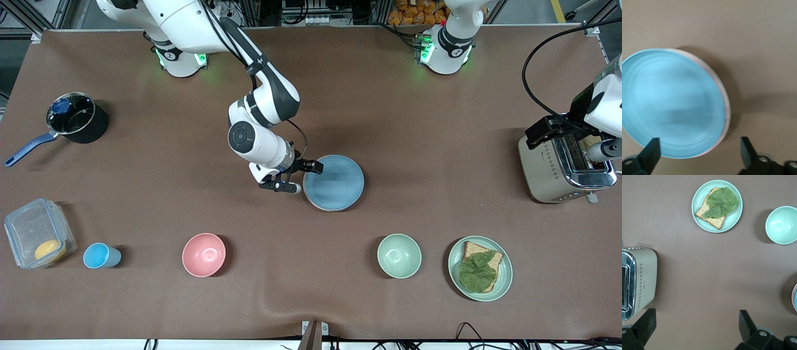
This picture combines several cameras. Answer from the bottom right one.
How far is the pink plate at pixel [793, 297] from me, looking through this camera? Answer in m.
0.554 metres

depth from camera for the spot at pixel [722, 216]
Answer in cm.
55.8 centimetres

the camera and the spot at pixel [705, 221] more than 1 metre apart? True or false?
false

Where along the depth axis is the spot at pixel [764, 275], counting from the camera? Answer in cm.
59.5 centimetres

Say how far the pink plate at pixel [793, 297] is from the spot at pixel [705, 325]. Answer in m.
0.387 metres

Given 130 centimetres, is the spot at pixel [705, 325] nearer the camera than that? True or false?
true

